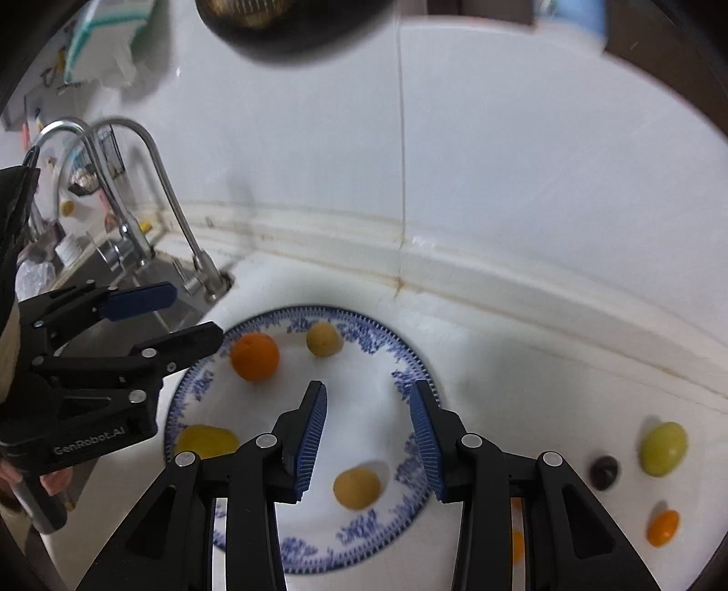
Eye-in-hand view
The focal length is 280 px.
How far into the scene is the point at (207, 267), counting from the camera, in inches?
12 inches
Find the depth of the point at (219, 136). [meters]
0.26 meters
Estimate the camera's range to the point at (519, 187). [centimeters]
17 centimeters
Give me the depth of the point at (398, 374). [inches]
8 inches
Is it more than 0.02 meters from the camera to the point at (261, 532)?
yes
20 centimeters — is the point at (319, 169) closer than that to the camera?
no
